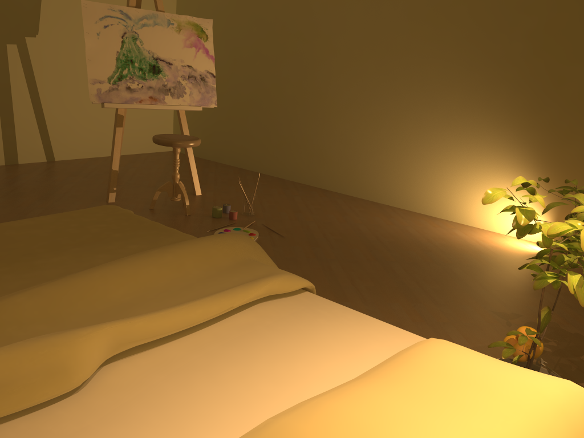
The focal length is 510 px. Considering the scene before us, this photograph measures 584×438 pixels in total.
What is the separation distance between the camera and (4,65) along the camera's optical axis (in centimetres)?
453

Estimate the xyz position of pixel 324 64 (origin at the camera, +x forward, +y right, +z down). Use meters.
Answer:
(4.77, 0.30, -1.46)

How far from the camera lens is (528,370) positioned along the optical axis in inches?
42.3

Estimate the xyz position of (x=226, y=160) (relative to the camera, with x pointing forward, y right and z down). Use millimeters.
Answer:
(5765, -751, -666)

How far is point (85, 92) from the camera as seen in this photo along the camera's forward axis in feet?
17.0

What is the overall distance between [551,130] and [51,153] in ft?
14.8

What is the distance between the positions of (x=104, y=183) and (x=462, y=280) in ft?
10.1

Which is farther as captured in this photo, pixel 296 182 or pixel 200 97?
pixel 296 182

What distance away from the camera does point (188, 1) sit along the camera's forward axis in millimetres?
5696

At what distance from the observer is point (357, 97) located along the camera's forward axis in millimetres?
4620

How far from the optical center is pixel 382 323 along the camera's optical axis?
155 cm

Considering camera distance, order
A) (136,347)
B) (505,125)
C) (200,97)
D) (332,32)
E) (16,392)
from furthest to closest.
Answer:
(332,32) > (200,97) > (505,125) > (136,347) > (16,392)

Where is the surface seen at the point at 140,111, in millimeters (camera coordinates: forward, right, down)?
(5783, -1731, -1229)

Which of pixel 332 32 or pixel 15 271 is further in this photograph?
pixel 332 32

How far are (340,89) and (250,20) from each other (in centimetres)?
131

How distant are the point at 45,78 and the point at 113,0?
1.10 meters

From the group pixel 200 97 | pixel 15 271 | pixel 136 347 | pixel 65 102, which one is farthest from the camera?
pixel 65 102

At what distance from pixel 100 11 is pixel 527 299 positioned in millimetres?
3440

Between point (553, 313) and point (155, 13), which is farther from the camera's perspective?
point (155, 13)

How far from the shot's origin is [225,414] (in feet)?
3.54

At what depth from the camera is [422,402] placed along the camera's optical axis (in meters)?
0.90

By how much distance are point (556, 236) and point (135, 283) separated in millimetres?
1143

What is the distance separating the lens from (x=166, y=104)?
13.2 feet
